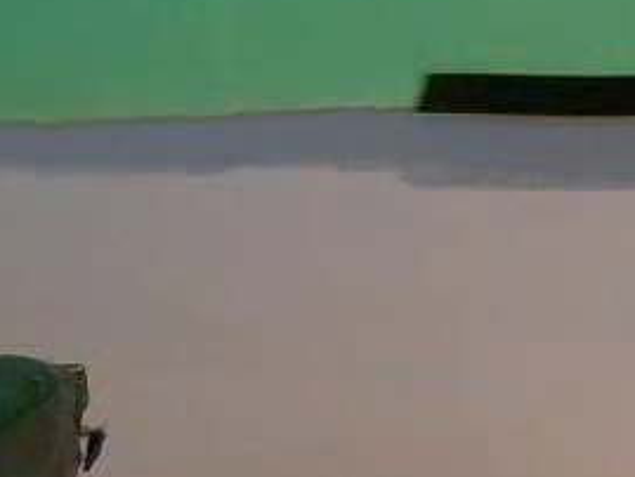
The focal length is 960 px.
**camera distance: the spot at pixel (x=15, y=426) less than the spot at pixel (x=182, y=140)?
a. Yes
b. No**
a

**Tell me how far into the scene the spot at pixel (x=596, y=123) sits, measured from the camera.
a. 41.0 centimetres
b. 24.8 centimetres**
a

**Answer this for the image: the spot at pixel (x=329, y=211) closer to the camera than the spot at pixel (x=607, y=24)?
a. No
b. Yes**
a

